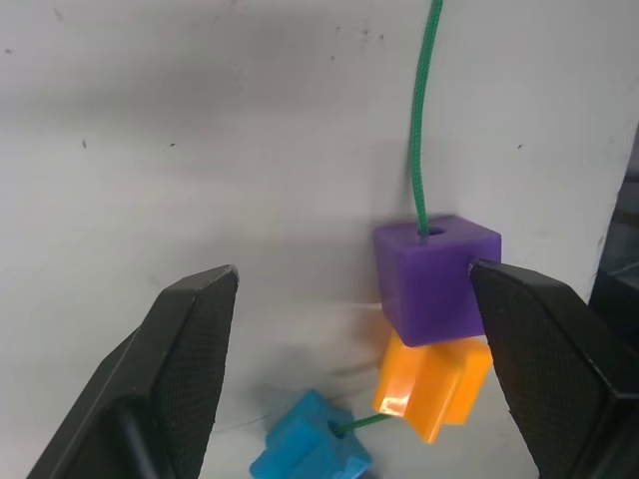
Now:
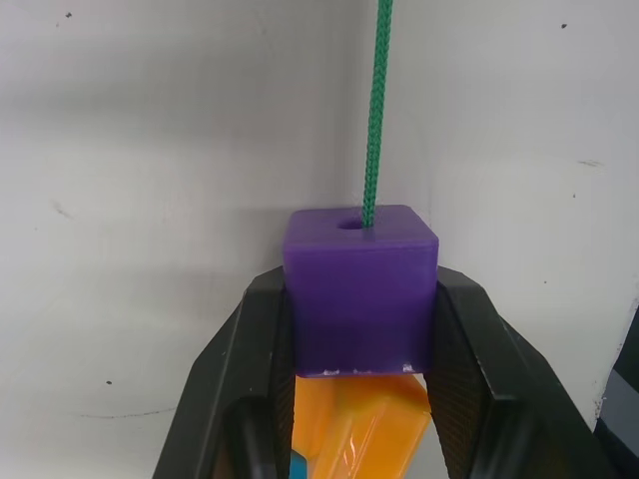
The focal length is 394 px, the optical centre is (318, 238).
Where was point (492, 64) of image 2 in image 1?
[473, 159]
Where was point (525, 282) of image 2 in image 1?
hidden
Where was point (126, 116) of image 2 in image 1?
[194, 205]
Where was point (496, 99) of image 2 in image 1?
[477, 182]
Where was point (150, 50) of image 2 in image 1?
[215, 157]
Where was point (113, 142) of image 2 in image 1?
[182, 225]
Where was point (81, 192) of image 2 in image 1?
[154, 264]
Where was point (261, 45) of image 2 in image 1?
[302, 151]
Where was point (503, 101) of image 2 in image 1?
[482, 183]
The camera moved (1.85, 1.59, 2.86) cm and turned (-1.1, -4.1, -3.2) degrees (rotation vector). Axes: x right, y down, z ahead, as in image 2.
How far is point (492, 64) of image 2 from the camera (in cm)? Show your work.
Same point in image 1: (473, 159)
Lens distortion: small
Without the rotation = (473, 159) rotated by (1.1, 4.1, 3.2) degrees = (512, 158)
Shift in y = 158 - 64 = 94 px
Pixels from centre = 158 - 238 = -80 px
Depth = (focal length * move down - pixels from centre * move ahead) / shift = (394 * 1.59 - (-80) * 2.86) / 94 = (626.46 - (-228.8)) / 94 = 855.26 / 94 = 9.1 cm
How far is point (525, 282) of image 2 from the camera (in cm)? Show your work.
Same point in image 1: hidden, so can't triangulate
Depth ≈ 10.7 cm
